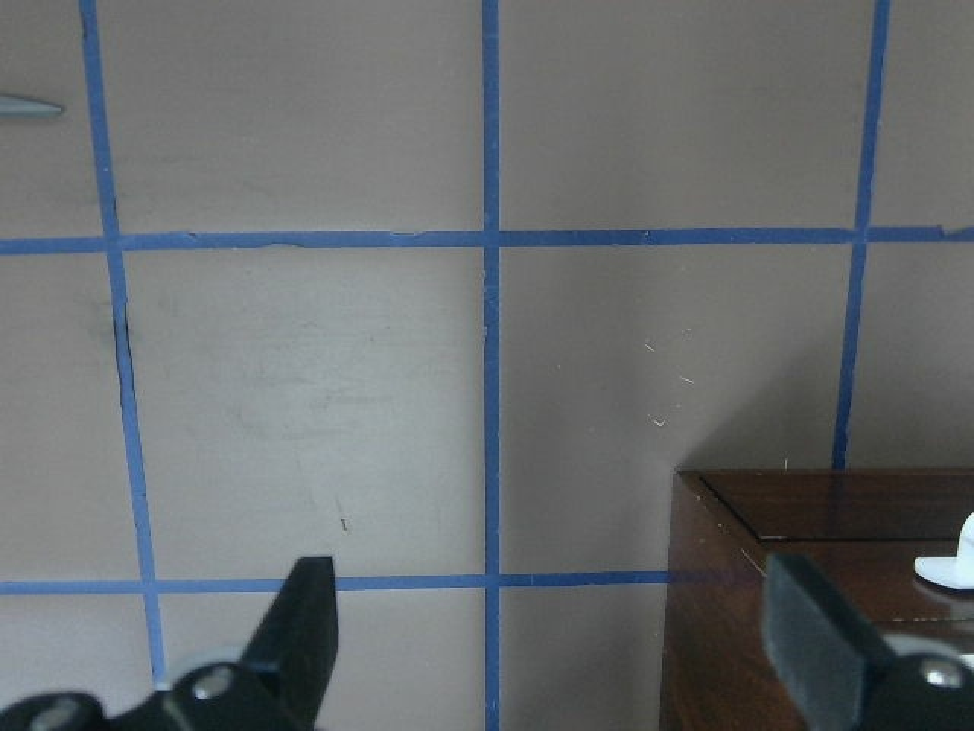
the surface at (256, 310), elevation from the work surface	0 cm
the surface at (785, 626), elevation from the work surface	34 cm
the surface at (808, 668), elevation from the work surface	35 cm
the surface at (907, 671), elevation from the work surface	37 cm
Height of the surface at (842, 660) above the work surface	36 cm
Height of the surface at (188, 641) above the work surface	0 cm
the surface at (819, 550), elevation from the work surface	11 cm
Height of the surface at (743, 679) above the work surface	13 cm
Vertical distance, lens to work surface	46 cm
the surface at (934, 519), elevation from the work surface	8 cm
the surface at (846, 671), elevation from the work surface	36 cm
